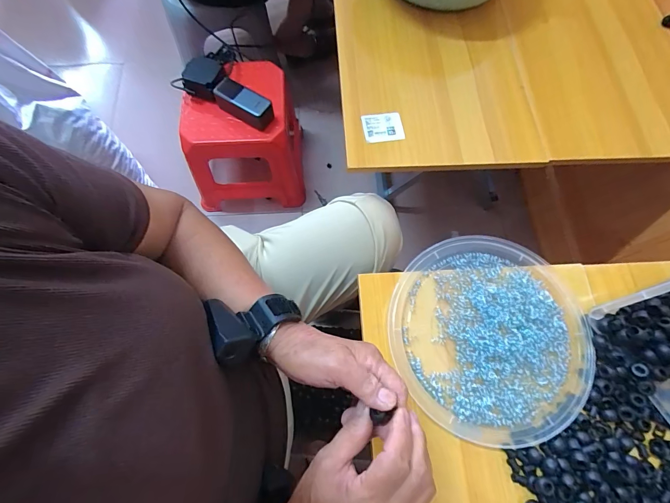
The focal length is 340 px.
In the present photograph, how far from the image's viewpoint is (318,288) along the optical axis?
0.484 meters

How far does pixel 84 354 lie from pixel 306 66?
1187 mm

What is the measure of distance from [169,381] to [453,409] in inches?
11.72

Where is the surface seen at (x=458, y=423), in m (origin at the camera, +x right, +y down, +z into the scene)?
(0.134, 0.187, 0.375)

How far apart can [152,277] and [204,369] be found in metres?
0.081

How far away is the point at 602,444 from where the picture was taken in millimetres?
374

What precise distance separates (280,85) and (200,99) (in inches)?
7.94

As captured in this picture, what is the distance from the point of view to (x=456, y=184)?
1.036m

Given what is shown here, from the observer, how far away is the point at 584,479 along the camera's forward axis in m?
0.358

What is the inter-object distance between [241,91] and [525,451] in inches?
30.26

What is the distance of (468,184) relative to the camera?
101.9 cm

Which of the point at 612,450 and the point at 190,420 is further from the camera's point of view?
the point at 612,450

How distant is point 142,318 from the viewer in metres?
0.233

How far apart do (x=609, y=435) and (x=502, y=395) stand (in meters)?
0.121

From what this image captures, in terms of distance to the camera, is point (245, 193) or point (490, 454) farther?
point (245, 193)

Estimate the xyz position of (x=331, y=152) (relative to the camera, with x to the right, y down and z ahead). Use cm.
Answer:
(-1.0, -30.5, 106.6)

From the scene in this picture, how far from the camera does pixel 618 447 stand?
1.225 feet

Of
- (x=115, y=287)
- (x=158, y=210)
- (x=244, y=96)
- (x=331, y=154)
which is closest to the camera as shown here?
(x=115, y=287)

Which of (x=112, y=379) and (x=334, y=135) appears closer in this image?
(x=112, y=379)

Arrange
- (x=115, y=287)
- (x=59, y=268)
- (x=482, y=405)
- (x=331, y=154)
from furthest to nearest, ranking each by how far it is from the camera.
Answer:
(x=331, y=154) → (x=482, y=405) → (x=115, y=287) → (x=59, y=268)

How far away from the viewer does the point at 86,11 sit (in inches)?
54.38

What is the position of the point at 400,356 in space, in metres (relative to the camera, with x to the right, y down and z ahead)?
(0.077, 0.123, 0.404)

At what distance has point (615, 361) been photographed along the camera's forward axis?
0.394 m
